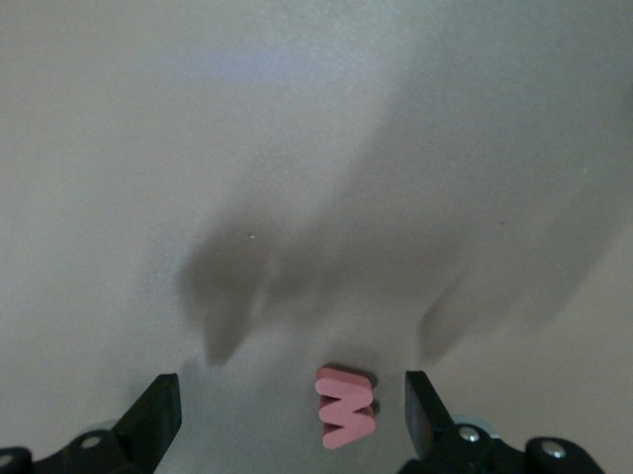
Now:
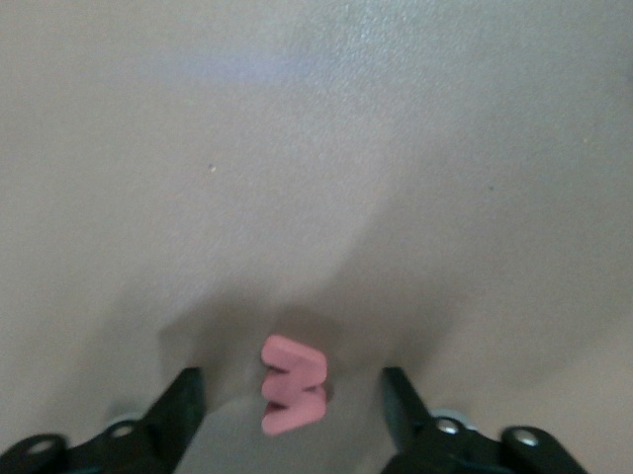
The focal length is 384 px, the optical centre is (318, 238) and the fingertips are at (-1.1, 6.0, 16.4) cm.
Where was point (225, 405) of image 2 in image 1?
[288, 427]
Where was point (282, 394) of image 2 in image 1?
[337, 416]
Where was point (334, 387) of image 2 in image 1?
[380, 405]
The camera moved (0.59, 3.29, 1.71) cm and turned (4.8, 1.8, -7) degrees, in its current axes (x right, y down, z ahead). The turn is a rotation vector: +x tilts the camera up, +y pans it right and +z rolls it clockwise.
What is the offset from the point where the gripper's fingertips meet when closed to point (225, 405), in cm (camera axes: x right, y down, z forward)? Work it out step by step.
In image 1: (288, 427)
Lens distortion: small
With the camera's turn undone = (288, 427) rotated by (-4.8, -1.8, 7) degrees = (248, 463)
Parallax in y = 463 − 405 = 58 px
Pixels from centre = 463 − 238 = 225 px
Depth = (focal length × move down − pixels from centre × move ahead) ÷ parallax = (384 × 3.29 − 225 × 1.71) ÷ 58 = (1263.36 − 384.75) ÷ 58 = 878.61 ÷ 58 = 15.1 cm
Right of the camera = (x − centre x) × depth ÷ focal length = (225 − 318) × 15.1 ÷ 384 = -3.7 cm
Down from the camera = (y − centre y) × depth ÷ focal length = (405 − 238) × 15.1 ÷ 384 = 6.6 cm
Offset = (right, down, depth) − fingertips = (-3.7, 6.6, 15.1) − (-1.1, 6.0, 16.4) = (-2.6, 0.6, -1.3) cm
Between the fingers? maybe
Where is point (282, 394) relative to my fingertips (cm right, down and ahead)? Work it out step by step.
In image 1: (337, 416)
Lens distortion: small
With the camera's turn undone = (337, 416) rotated by (-4.8, -1.8, 7) degrees = (301, 457)
Parallax in y = 457 − 394 = 63 px
Pixels from centre = 457 − 238 = 219 px
Depth = (focal length × move down − pixels from centre × move ahead) ÷ parallax = (384 × 3.29 − 219 × 1.71) ÷ 63 = (1263.36 − 374.49) ÷ 63 = 888.87 ÷ 63 = 14.1 cm
Right of the camera = (x − centre x) × depth ÷ focal length = (282 − 318) × 14.1 ÷ 384 = -1.3 cm
Down from the camera = (y − centre y) × depth ÷ focal length = (394 − 238) × 14.1 ÷ 384 = 5.7 cm
Offset = (right, down, depth) − fingertips = (-1.3, 5.7, 14.1) − (-1.1, 6.0, 16.4) = (-0.2, -0.3, -2.3) cm
Between the fingers? yes
